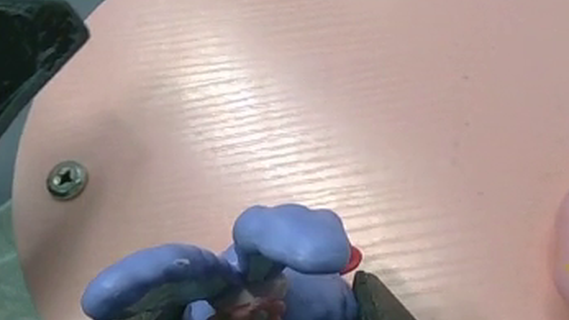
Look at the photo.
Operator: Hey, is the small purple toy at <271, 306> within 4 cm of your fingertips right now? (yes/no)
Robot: Yes.
